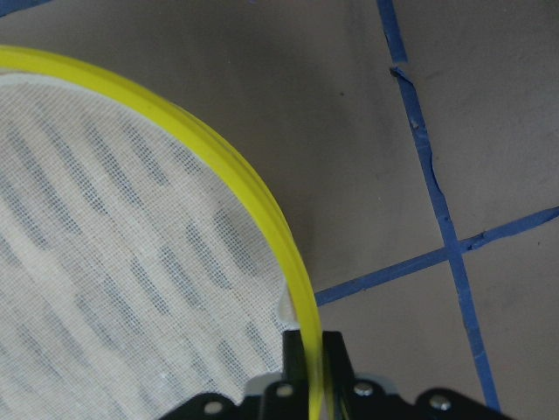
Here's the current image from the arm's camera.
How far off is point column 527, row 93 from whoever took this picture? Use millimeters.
273 millimeters.
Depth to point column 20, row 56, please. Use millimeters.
116 millimeters.
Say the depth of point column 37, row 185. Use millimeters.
160 millimeters.
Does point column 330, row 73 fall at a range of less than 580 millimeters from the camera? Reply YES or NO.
YES.
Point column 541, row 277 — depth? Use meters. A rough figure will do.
0.30 meters.
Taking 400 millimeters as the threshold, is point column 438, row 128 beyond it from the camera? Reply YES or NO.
NO.
